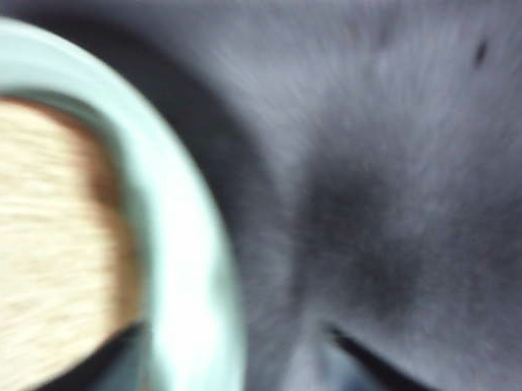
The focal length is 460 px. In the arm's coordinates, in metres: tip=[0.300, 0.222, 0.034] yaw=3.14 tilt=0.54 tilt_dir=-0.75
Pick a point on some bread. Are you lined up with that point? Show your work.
Bread: at (2, 256)
Where the gripper would land: (263, 317)
Gap right in the picture ≈ -0.097 m
Gap up in the picture ≈ 0.019 m
Picture right, in the arm's axes = (cos(yaw), sin(yaw)) = (cos(3.14), sin(3.14)) = (-1.000, 0.002)
Picture up, in the arm's axes = (-sin(yaw), cos(yaw)) = (-0.002, -1.000)
Move = gap right × picture right + gap up × picture up = -0.097 × (-1.000, 0.002) + 0.019 × (-0.002, -1.000) = (0.097, -0.019) m
Target = tip + move = (0.300, 0.222) + (0.097, -0.019) = (0.397, 0.203) m
Length of the move = √(0.097² + (-0.019)²) = 0.099 m
Lined up (within 0.02 m)? 0.099 ≥ 0.02, so no
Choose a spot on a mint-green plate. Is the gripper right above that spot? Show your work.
Mint-green plate: at (196, 265)
Where the gripper would land: (263, 317)
Gap right in the picture ≈ -0.024 m
Gap up in the picture ≈ 0.017 m
Picture right, in the arm's axes = (cos(yaw), sin(yaw)) = (cos(3.14), sin(3.14)) = (-1.000, 0.002)
Picture up, in the arm's axes = (-sin(yaw), cos(yaw)) = (-0.002, -1.000)
Move = gap right × picture right + gap up × picture up = -0.024 × (-1.000, 0.002) + 0.017 × (-0.002, -1.000) = (0.024, -0.017) m
Target = tip + move = (0.300, 0.222) + (0.024, -0.017) = (0.324, 0.205) m
Length of the move = √(0.024² + (-0.017)²) = 0.029 m
Lined up (within 0.02 m)? 0.029 ≥ 0.02, so no
